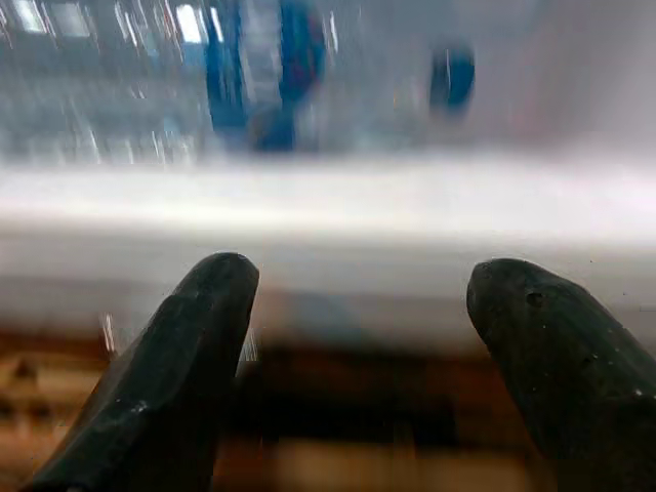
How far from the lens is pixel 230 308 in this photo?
0.08 meters

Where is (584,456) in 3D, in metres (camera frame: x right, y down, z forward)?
(0.039, 0.033, 0.063)

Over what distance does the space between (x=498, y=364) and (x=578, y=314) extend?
0.03 metres

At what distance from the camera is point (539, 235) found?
0.13 meters

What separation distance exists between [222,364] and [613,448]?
0.06 meters

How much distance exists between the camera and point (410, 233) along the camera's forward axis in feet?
0.43

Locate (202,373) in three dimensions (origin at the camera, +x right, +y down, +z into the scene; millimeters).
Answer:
(-19, 20, 63)

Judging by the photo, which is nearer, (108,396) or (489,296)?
(108,396)

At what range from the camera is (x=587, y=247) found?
0.13 m

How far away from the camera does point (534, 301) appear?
7.4cm

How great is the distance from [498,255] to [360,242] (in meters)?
0.04

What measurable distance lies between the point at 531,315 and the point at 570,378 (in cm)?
1.3

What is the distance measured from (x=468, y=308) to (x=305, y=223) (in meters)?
0.06

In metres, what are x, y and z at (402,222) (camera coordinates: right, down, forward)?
(0.024, -0.006, 0.136)

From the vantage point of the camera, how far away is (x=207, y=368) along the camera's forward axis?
0.214 ft

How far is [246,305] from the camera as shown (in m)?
0.09

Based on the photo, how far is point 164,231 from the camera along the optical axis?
137 mm

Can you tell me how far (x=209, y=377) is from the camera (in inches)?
2.61

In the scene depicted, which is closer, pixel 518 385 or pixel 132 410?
pixel 132 410
